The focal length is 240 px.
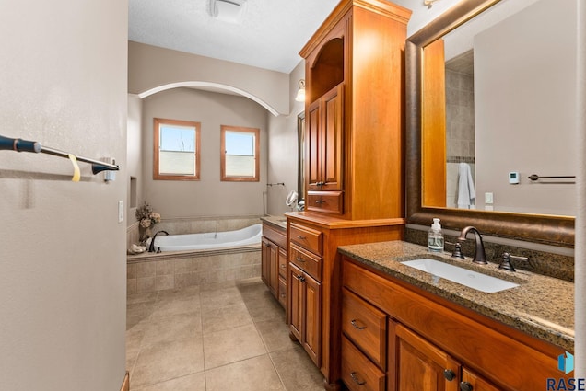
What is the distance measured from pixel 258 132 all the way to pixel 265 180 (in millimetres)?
981

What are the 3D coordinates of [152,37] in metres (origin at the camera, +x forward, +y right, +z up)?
(2.81, -1.63, 1.84)

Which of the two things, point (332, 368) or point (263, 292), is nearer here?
point (332, 368)

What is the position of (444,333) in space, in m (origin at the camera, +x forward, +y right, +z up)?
(0.86, 0.54, -0.49)

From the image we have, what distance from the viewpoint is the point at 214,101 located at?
4.58m

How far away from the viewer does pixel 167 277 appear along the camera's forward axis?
3058 mm

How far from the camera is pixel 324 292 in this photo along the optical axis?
1.51m

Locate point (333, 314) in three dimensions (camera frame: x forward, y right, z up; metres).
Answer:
(1.47, 0.24, -0.72)

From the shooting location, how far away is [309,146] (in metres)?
2.08

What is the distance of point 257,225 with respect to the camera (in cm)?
455

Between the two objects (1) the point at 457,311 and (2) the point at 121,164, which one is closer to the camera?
(1) the point at 457,311

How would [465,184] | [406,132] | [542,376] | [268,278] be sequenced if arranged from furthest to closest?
[268,278]
[406,132]
[465,184]
[542,376]

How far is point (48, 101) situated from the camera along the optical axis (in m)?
0.71

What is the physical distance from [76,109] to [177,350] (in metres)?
1.87

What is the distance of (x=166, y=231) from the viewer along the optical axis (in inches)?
163

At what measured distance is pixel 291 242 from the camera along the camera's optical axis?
198cm

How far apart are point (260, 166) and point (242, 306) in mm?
2915

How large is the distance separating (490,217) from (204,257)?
9.99ft

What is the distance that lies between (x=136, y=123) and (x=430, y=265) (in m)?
4.12

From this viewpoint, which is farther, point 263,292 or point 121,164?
point 263,292

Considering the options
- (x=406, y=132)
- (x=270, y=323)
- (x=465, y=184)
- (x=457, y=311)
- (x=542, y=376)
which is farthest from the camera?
(x=270, y=323)

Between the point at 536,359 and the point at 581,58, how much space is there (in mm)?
719

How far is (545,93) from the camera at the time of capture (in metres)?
1.04
